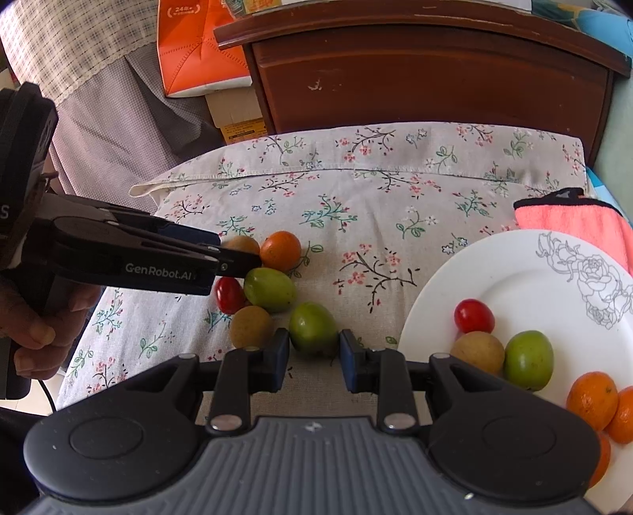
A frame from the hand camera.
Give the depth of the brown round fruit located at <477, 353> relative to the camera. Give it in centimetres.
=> Approx. 12.3 cm.
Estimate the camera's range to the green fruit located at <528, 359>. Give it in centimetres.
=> Approx. 11.0 cm.
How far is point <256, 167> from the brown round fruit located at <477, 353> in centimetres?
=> Approx. 28.7 cm.
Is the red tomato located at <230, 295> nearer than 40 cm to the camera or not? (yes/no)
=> Yes.
